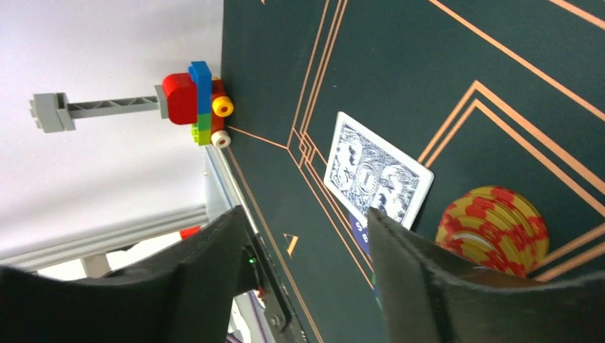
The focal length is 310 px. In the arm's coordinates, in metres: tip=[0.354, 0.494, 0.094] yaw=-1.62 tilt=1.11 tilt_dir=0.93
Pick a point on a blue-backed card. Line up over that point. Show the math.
Blue-backed card: pixel (377, 175)
Going straight down, the gripper lands at: (407, 203)
Gap right in the picture ~ -0.025 m
Gap up in the picture ~ 0.011 m
Picture right, in the arm's axes = (cos(yaw), sin(yaw)) = (cos(-1.62), sin(-1.62)) = (-0.049, -0.999)
Picture up, in the arm's axes = (-sin(yaw), cos(yaw)) = (0.999, -0.049)
Move = gap right * picture right + gap up * picture up = -0.025 * (-0.049, -0.999) + 0.011 * (0.999, -0.049) = (0.012, 0.024) m
New position = tip + move = (0.354, 0.494) + (0.012, 0.024) = (0.366, 0.518) m
Distance to move = sqrt(0.012**2 + 0.024**2) = 0.027 m
Lined up before moving (within 0.02 m)? 0.027 >= 0.02, so no
